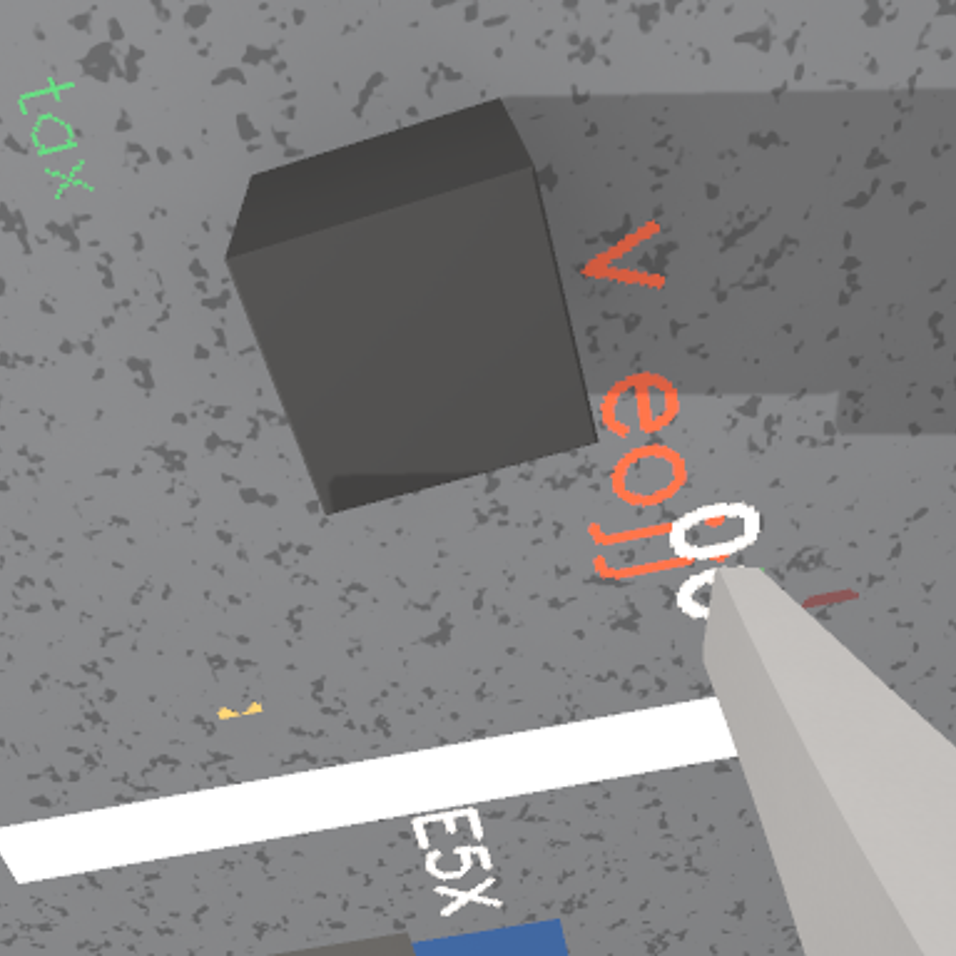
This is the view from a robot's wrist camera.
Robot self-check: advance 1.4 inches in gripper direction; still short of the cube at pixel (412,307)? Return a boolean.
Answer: false
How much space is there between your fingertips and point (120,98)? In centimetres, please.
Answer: Looks like 9.1 centimetres.
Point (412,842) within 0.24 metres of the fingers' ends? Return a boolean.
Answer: true
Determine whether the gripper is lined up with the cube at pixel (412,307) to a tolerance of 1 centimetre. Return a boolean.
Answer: false
